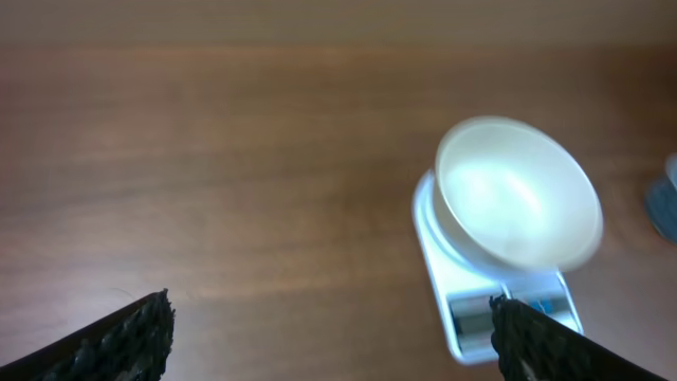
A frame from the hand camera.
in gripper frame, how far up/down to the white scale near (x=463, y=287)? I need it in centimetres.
It's 17.9 cm down.
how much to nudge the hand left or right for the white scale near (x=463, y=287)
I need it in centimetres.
Approximately 13.3 cm to the right.
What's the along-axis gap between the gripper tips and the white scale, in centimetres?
21.1 cm in the pointing direction.
